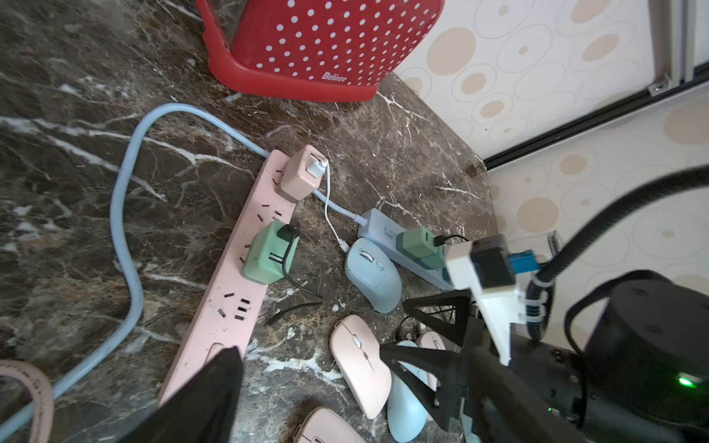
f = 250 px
Query: Which way should the camera pan to push the long pink plastic power strip at [233, 303] out of the frame as quickly as possible: left or right?
Result: right
Query: Would cropping away the left half of the photo leave the long pink plastic power strip at [233, 303] in it?
Result: no
